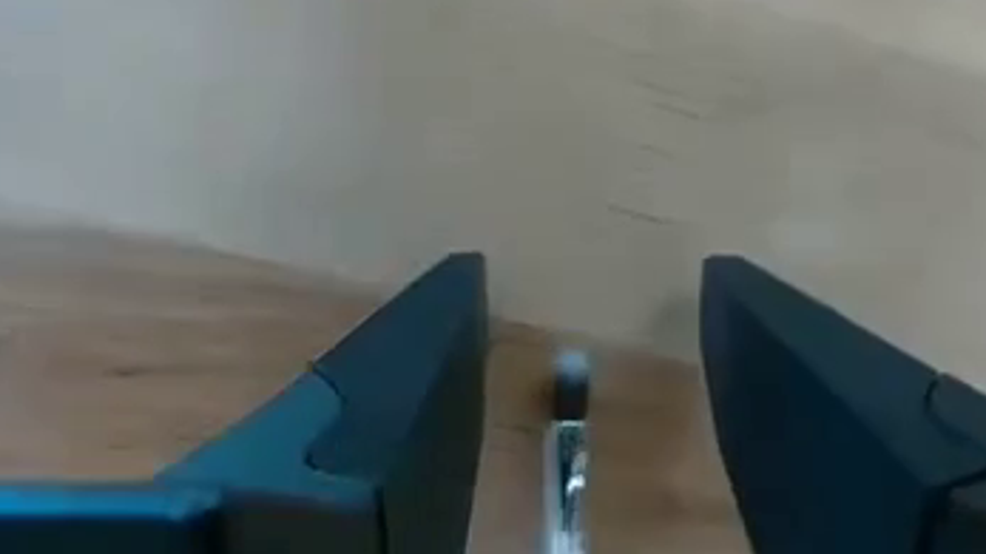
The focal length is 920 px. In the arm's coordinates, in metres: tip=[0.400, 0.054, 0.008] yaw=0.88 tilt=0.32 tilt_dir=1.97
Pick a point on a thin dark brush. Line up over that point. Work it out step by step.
Thin dark brush: pixel (566, 455)
Going straight down, the gripper lands at: (604, 298)
Offset right in the image ≈ -0.004 m
Offset up in the image ≈ -0.020 m
Image right, in the arm's axes = (cos(yaw), sin(yaw)) = (cos(0.88), sin(0.88)) = (0.637, 0.771)
Image up, in the arm's axes = (-sin(yaw), cos(yaw)) = (-0.771, 0.637)
Move = offset right · image right + offset up · image up = -0.004 · (0.637, 0.771) + (-0.020) · (-0.771, 0.637) = (0.013, -0.016) m
Goal = tip + move = (0.400, 0.054) + (0.013, -0.016) = (0.413, 0.038) m
Length of the move = √(0.013² + (-0.016)²) = 0.021 m
Already lined up (within 0.02 m)? 0.021 ≥ 0.02, so no
